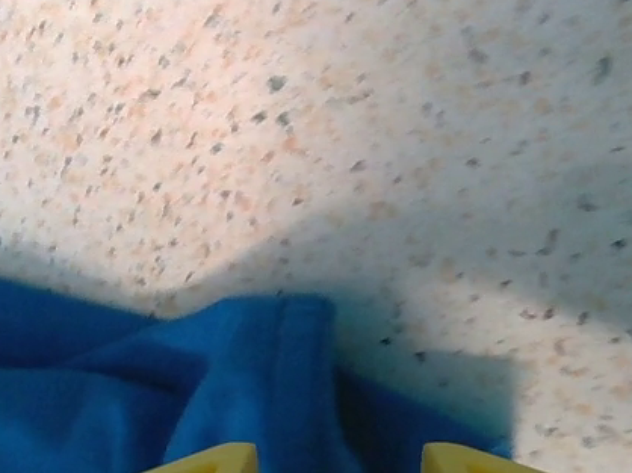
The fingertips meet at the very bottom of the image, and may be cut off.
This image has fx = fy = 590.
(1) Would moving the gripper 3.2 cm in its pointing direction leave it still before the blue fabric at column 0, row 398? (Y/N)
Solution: Y
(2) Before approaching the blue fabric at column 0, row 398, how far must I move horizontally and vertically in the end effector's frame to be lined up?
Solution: It's 3.3 in to the left and 1.0 in down in the gripper's frame.
